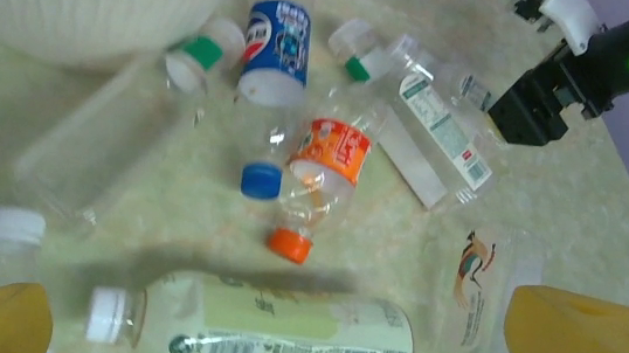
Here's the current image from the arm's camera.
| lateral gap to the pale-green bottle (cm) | 0.4 to the right |
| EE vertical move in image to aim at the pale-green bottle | down |
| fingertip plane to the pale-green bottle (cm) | 12.1 |
